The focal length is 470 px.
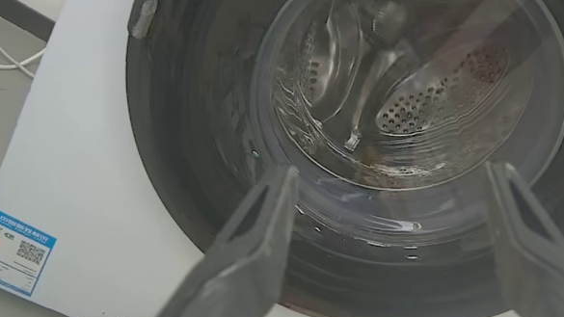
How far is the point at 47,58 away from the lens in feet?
1.564

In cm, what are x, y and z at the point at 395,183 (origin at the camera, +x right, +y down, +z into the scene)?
(12.8, 3.0, 53.2)

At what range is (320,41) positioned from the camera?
0.459m

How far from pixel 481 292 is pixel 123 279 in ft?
1.334

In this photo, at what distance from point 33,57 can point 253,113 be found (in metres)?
0.759

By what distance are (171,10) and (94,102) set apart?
13.9 cm

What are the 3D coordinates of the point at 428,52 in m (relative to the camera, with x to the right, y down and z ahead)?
(0.141, -0.104, 0.446)

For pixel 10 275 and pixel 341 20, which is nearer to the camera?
pixel 341 20

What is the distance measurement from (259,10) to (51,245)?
0.363 meters

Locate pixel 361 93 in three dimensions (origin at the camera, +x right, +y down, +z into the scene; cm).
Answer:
(8.0, -6.7, 48.8)

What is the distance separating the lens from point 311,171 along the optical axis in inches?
20.83

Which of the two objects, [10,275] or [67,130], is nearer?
[67,130]

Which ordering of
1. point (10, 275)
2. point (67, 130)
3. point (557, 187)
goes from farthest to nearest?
1. point (10, 275)
2. point (67, 130)
3. point (557, 187)

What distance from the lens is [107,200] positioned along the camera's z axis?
1.798ft

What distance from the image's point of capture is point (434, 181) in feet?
1.714

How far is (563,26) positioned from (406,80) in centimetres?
16.0

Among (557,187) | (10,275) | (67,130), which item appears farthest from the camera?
(10,275)

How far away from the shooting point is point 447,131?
0.492 meters

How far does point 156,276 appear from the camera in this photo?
0.591 metres

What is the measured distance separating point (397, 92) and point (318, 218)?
16.0 cm

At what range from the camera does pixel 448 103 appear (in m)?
0.475

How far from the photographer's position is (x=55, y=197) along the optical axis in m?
0.557
